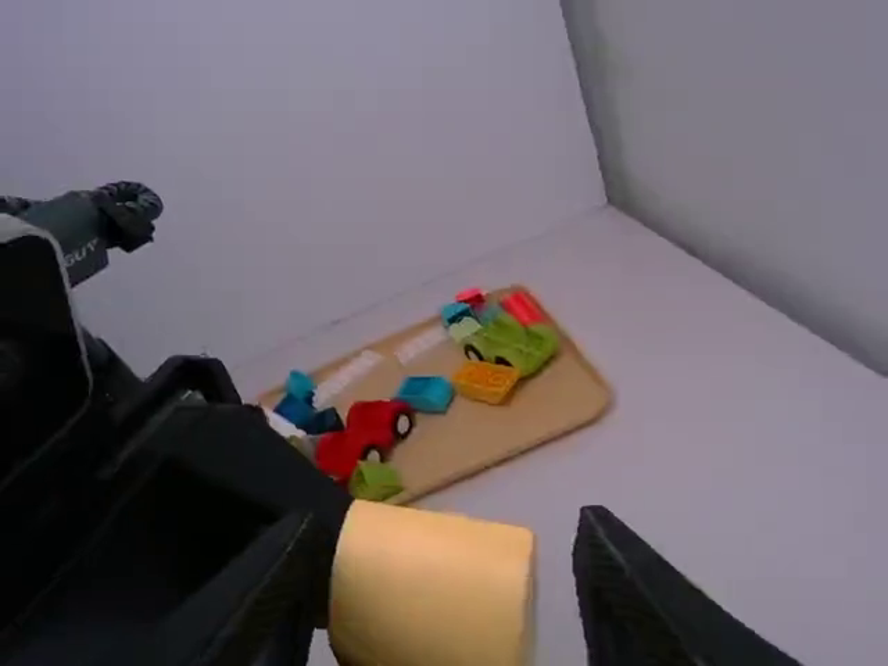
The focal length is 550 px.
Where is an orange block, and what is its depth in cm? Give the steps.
Position in the image: (484, 382)
Edges: (483, 402), (490, 363)
Size in pixels = √((490 - 483)² + (402 - 363)²) = 40 px
True size ≈ 3.8 cm
Depth = focal length · true size / size in pixels = 550 · 3.8 / 40 = 52.2 cm
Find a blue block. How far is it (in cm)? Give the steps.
Position in the image: (426, 394)
Edges: (396, 394), (454, 394)
Size in pixels = 454 - 396 = 58 px
True size ≈ 5.9 cm
Depth = focal length · true size / size in pixels = 550 · 5.9 / 58 = 55.9 cm
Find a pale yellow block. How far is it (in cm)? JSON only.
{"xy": [432, 591], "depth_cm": 8.1}
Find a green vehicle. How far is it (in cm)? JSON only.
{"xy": [511, 342], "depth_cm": 54.4}
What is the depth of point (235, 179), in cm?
68.9
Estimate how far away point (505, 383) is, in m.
0.500
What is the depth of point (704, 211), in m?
0.587
